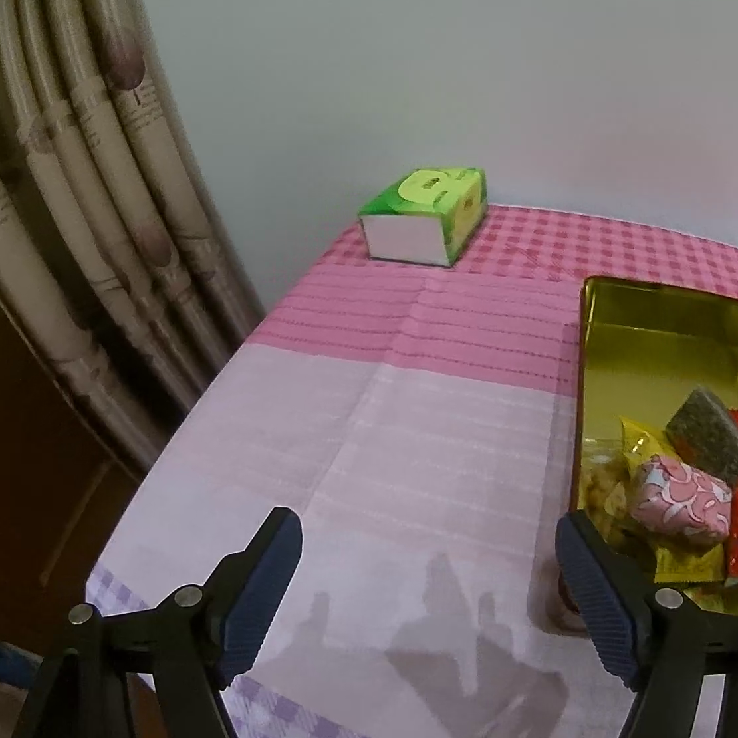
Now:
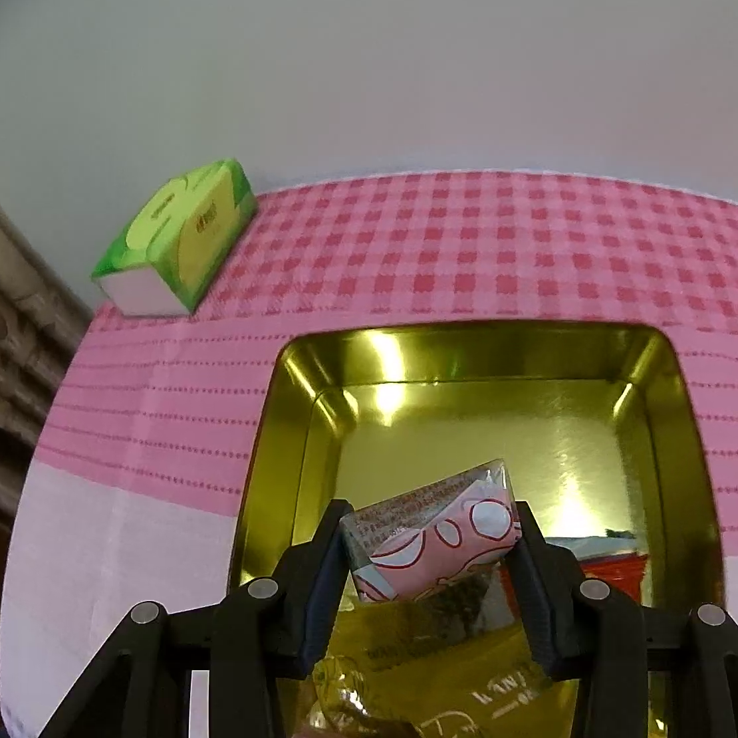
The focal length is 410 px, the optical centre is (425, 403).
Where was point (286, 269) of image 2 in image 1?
[529, 254]
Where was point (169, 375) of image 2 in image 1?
[438, 299]
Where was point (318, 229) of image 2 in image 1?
[545, 237]
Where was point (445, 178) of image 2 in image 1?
[627, 225]
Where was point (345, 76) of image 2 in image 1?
[575, 136]
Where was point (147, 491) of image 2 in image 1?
[426, 367]
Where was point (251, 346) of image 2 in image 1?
[513, 293]
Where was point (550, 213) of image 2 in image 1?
[698, 259]
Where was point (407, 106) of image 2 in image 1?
[611, 169]
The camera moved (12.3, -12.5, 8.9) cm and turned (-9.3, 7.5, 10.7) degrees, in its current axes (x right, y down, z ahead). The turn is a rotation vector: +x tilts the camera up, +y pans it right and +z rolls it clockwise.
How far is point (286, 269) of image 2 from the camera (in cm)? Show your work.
Match in image 1: (529, 254)
Lens distortion: too large to triangulate
Depth by eye ≈ 27.6 cm
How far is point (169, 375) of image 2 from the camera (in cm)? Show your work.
Match in image 1: (438, 299)
Lens distortion: too large to triangulate
Depth by eye ≈ 24.6 cm
